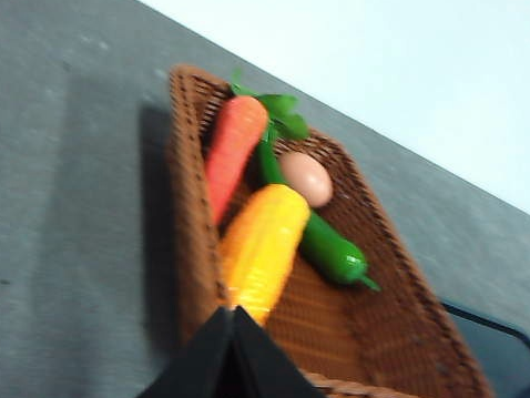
Right now, the corn near <263, 248> is 17cm from the gripper tips.
To face the wicker basket near <400, 342> head-on, the hand should translate 11cm to the right and 14cm down.
Horizontally, the brownish egg near <306, 177> is offset from the gripper to the right.
The lateral shift required before the jaws line up with the long green vegetable near <332, 253> is 7cm to the right.
Distance from the claw tips to the orange-red carrot near <235, 150> is estimated at 26cm.
The brownish egg near <306, 177> lies ahead of the gripper tips, along the gripper axis, by 31cm.
